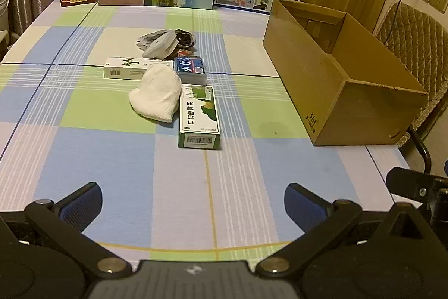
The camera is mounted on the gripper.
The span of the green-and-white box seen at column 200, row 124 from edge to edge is 0.054 m.
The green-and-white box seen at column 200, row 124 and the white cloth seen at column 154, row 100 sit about 0.082 m from each other.
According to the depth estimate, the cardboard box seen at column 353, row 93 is 0.350 m from the camera.
